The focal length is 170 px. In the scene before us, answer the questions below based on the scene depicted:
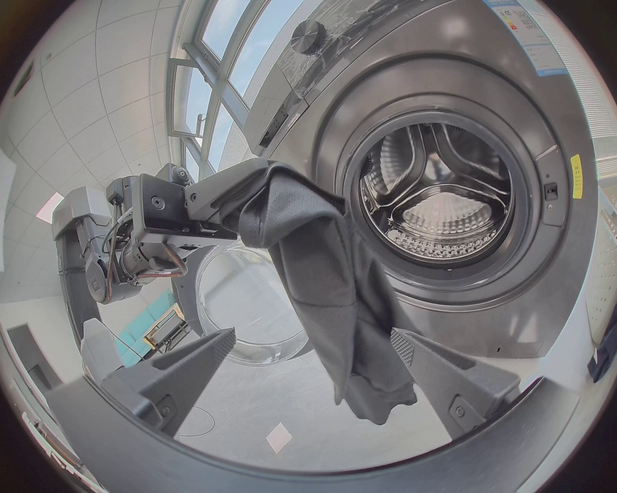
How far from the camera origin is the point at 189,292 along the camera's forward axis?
341mm

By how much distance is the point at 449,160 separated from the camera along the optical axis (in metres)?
0.330

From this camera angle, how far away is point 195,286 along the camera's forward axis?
13.35 inches

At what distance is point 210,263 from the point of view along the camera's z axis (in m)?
0.323

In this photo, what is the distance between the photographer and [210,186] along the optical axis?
110 mm

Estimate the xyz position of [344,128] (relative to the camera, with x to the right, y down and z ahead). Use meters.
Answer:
(0.056, -0.187, 0.228)

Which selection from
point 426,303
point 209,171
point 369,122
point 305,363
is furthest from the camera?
point 209,171

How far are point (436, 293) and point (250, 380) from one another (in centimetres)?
93.8

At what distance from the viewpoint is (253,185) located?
4.48 inches

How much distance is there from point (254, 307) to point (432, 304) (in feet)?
1.312

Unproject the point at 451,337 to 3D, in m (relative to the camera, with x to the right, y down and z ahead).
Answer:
(0.372, 0.239, 0.317)

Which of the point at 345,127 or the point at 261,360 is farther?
the point at 261,360

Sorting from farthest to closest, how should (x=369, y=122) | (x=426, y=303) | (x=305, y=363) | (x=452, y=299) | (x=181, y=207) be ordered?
(x=305, y=363) > (x=426, y=303) > (x=452, y=299) > (x=369, y=122) > (x=181, y=207)

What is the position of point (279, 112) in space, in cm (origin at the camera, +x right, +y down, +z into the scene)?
(-5.5, -24.8, 25.6)

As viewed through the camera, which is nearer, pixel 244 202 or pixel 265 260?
pixel 244 202

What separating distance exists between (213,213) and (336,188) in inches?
9.75

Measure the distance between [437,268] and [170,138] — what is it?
3886 mm

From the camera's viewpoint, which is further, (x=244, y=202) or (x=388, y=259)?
(x=388, y=259)

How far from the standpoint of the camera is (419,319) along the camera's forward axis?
14.41 inches

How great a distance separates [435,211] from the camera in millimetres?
448

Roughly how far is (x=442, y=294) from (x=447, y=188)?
1.037 ft

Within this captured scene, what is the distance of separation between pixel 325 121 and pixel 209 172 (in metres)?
2.836

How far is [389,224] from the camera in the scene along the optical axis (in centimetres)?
58.9
